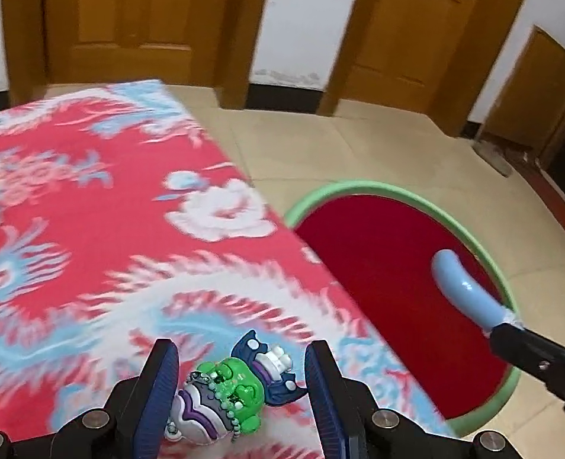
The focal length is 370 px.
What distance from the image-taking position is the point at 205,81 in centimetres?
157.5

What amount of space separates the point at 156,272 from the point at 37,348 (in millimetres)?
83

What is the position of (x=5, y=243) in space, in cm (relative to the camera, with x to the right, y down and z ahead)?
(-17.7, 0.6, 18.6)

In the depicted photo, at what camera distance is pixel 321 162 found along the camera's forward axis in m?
1.370

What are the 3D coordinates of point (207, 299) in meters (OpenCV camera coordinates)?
(-0.042, 0.039, 0.199)

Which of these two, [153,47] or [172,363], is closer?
[172,363]

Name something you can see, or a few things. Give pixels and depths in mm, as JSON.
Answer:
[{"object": "counter", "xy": [87, 265], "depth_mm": 194}]

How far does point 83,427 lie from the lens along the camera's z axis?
65mm

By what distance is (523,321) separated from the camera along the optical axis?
107.7 cm

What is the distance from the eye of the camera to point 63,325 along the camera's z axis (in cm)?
16.3

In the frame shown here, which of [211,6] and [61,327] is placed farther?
[211,6]

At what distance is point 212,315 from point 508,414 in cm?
104.1

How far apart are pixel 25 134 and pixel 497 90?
91.04 inches

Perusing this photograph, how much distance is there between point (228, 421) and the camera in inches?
4.03

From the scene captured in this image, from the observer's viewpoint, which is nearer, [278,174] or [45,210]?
[45,210]

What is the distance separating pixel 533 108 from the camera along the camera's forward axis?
6.367 ft

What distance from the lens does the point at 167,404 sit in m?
0.094

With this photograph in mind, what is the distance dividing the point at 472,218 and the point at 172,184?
146.9 cm
